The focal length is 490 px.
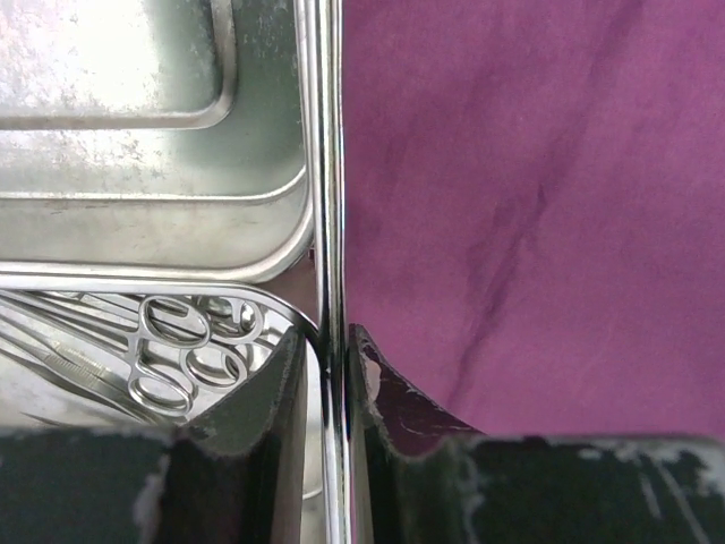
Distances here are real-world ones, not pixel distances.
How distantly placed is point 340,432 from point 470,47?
119mm

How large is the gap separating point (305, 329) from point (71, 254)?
0.322 feet

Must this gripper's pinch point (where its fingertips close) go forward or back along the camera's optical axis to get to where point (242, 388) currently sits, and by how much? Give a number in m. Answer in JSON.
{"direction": "back", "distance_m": 0.054}

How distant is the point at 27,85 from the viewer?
152mm

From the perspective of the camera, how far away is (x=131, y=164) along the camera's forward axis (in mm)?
165

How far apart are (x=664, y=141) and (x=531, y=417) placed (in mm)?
121

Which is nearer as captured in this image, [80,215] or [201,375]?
[80,215]

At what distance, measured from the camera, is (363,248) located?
0.588 feet

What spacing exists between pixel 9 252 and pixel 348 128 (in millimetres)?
131

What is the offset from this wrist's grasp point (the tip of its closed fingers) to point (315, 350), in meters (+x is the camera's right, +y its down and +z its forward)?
(-0.003, 0.003, -0.012)

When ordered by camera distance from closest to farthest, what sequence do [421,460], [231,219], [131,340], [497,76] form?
1. [421,460]
2. [497,76]
3. [231,219]
4. [131,340]

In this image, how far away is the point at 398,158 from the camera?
16.2cm

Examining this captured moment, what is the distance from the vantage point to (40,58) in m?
0.15

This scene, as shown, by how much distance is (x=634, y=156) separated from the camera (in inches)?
6.21

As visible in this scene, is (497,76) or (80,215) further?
(80,215)

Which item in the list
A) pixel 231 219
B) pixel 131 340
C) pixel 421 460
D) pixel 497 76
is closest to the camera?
pixel 421 460

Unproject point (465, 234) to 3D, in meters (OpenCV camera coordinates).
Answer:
(0.036, -0.013, 0.174)

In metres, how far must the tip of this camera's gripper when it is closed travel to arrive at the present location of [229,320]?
0.06

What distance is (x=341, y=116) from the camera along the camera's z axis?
155mm

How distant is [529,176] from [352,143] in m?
0.06

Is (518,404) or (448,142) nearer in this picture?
(448,142)

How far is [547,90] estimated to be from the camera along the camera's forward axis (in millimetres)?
149

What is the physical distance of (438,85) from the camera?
0.493 feet

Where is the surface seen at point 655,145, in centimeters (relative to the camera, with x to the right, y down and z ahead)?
(9.0, -3.9, 15.6)

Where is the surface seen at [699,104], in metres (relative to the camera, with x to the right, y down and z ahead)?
(0.099, -0.049, 0.149)

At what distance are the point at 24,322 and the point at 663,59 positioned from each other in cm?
24.7

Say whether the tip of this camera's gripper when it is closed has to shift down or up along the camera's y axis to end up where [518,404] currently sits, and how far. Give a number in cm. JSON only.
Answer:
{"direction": "down", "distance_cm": 3.7}
